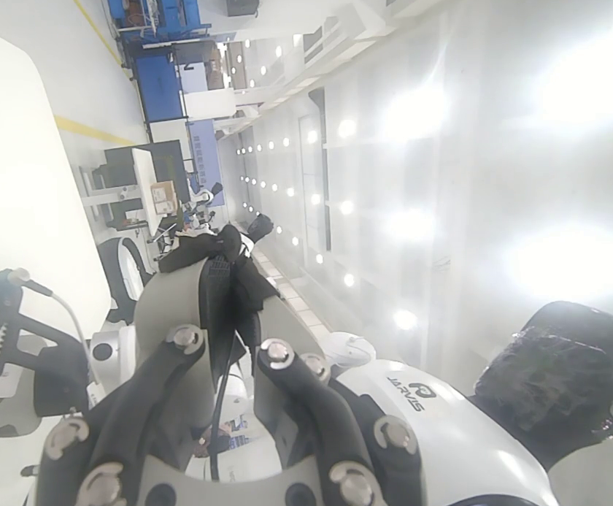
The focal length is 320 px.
> Given the surface at <321, 165> and the surface at <95, 47>, return the one farther from the camera. Answer in a sentence.
Of the surface at <321, 165> and the surface at <95, 47>, the more remote from the camera is the surface at <321, 165>.
> Quick one: depth of the surface at <501, 364>? Answer in a sentence.
From the lens, the surface at <501, 364> is about 0.62 m away.
> Has the surface at <452, 418> got more than 0.9 m of space between it and the camera?
No.
> The surface at <321, 165> to the surface at <468, 28>, how far? Answer in a sentence.
The distance from the surface at <321, 165> to the surface at <468, 28> is 2.99 m.
> the depth at the surface at <468, 28>? Answer in a sentence.
The surface at <468, 28> has a depth from the camera of 4.00 m.
> From this vantage point, how far off is the surface at <130, 69>? Answer in a sentence.
The image puts the surface at <130, 69> at a depth of 5.06 m.
> Is the separation between the surface at <370, 156> and the camera under 4.3 m?
No.
> What is the Euclidean distance between the surface at <370, 156> and the surface at <452, 418>? Answer in a sentence.
The surface at <452, 418> lies at a distance from the surface at <370, 156> of about 5.35 m.
